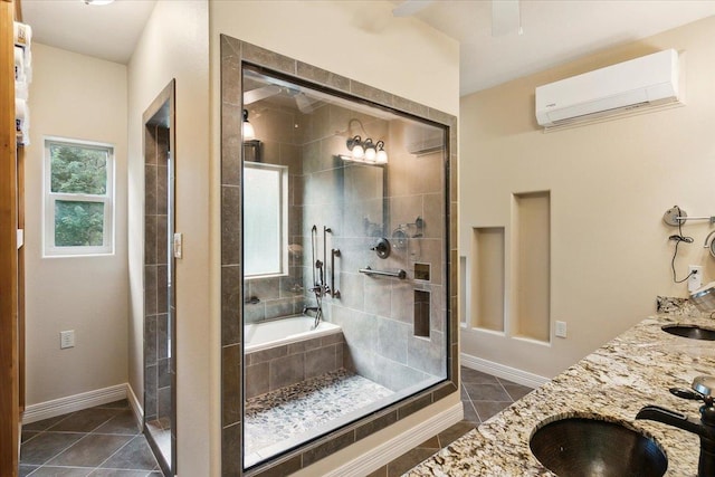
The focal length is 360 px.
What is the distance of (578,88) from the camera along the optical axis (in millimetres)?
2752

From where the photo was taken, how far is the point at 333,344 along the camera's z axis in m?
3.11

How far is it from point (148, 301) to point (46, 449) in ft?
3.64

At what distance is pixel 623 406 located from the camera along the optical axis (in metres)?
1.01

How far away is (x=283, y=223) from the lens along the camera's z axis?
2992 millimetres

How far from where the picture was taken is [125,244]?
9.64ft

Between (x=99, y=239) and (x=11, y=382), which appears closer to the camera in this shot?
(x=11, y=382)

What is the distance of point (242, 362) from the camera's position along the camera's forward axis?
5.26ft

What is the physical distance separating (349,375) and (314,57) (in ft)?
8.00

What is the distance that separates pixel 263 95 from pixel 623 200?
270cm

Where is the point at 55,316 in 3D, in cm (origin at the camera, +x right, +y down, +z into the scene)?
(-226, 59, 266)

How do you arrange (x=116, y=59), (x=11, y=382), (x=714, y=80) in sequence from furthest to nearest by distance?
(x=116, y=59) > (x=714, y=80) > (x=11, y=382)

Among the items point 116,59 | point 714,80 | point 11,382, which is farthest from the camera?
point 116,59

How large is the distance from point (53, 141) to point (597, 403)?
3.63 meters

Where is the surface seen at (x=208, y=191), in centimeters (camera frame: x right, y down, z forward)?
(-63, -20, 150)

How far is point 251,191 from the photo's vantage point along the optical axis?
231 cm

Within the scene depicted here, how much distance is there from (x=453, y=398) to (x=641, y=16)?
288cm

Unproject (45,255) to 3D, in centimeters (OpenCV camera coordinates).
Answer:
(-233, 12, 264)

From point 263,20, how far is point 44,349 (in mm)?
2804

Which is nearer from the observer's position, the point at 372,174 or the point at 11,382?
the point at 11,382

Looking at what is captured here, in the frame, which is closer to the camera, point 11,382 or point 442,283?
point 11,382

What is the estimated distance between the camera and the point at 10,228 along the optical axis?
4.12 ft

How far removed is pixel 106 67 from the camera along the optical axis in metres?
2.84
